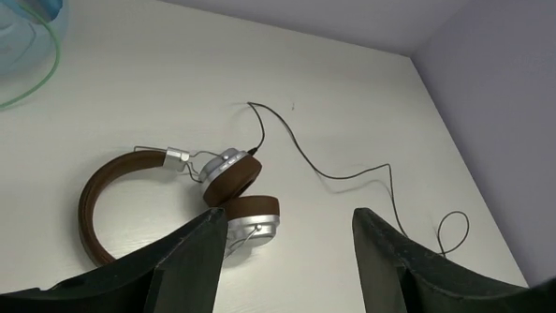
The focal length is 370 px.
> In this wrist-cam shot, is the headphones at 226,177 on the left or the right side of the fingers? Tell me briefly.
Going by the photo, left.
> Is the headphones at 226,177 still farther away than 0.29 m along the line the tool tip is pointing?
no
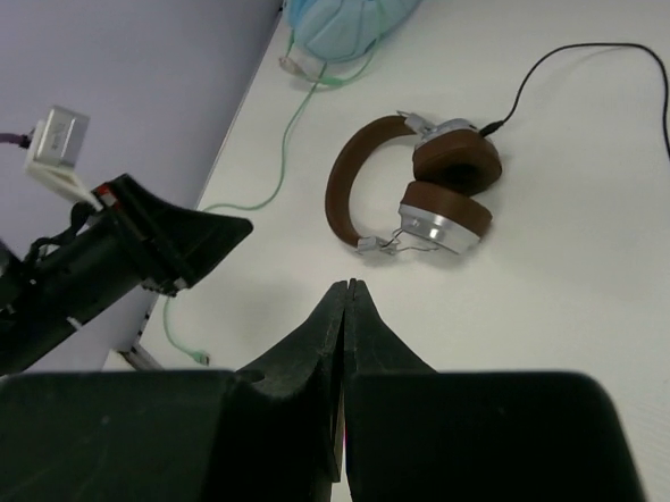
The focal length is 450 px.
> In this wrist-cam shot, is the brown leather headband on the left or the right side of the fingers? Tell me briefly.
Going by the photo, right.
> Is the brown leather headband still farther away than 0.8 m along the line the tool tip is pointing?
no
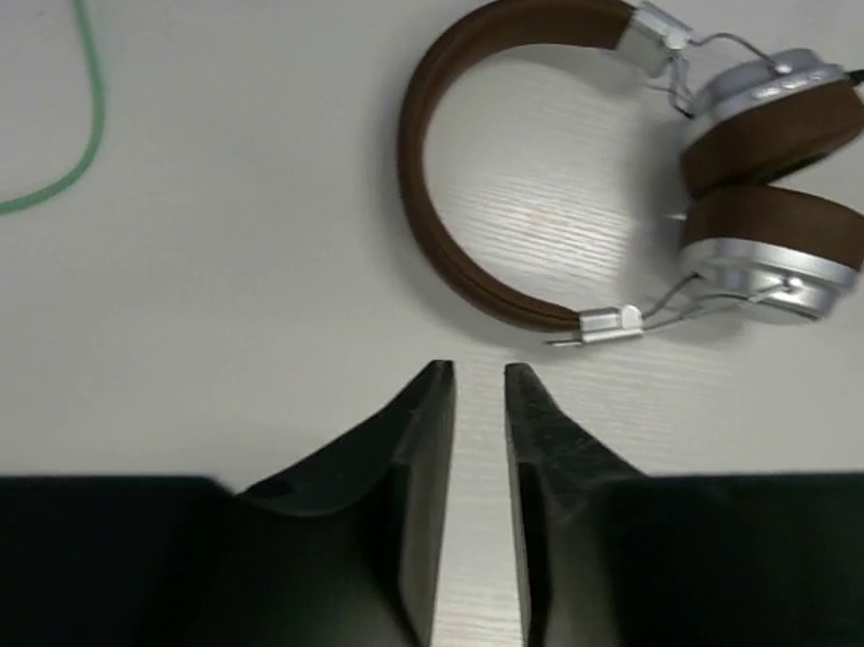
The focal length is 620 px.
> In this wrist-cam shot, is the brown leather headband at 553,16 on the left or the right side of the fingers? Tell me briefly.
Going by the photo, right.
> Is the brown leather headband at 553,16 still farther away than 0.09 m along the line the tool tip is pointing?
yes
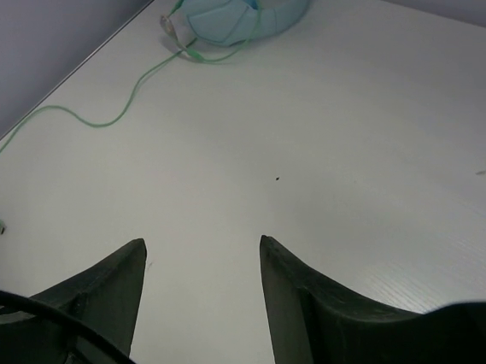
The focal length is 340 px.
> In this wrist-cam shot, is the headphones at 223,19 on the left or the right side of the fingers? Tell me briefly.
Going by the photo, right.
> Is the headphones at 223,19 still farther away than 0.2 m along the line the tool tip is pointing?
yes
